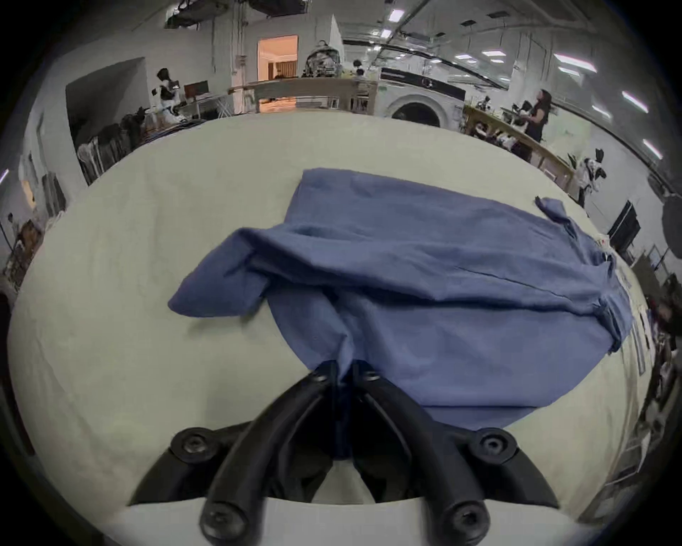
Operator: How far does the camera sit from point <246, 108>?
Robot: About 409.2 cm.
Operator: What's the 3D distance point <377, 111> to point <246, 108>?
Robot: About 561.6 cm.
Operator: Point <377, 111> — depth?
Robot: About 101.0 cm.
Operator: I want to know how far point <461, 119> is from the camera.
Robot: About 96.2 cm.
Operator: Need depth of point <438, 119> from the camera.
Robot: About 100.3 cm.
